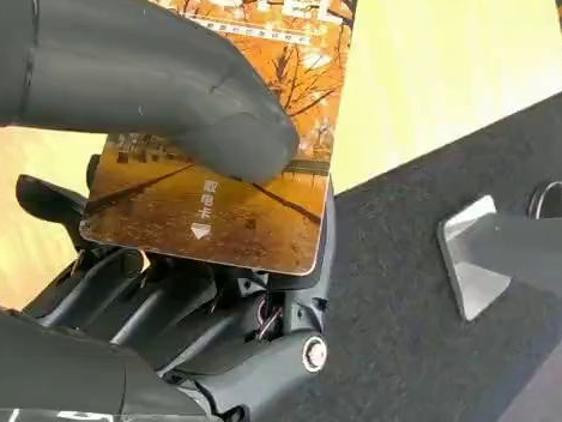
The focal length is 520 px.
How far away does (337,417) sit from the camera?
1246 millimetres

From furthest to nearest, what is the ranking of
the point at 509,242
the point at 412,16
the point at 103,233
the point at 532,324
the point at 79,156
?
the point at 532,324 → the point at 509,242 → the point at 412,16 → the point at 79,156 → the point at 103,233

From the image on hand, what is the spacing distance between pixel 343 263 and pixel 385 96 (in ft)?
3.205

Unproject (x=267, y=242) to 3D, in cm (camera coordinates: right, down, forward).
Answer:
(-0.3, 0.7, 11.7)

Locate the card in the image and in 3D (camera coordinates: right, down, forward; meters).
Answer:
(253, 204), at (-0.006, -0.001, 0.119)

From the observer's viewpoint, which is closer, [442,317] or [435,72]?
[435,72]

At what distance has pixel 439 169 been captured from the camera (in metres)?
1.548

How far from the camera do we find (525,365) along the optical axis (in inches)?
68.14

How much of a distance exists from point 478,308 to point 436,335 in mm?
188

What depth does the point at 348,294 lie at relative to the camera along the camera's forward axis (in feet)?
4.275

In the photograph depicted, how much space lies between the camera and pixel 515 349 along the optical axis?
1.708 m

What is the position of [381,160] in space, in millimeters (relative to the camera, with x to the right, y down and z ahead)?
(66, -33, 344)

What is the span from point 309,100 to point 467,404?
1.636 metres

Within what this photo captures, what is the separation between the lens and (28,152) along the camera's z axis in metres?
0.220

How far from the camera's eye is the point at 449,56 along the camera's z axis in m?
0.397

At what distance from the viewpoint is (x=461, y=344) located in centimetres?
154.4

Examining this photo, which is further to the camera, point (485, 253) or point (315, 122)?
point (485, 253)

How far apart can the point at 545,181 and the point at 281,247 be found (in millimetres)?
2033
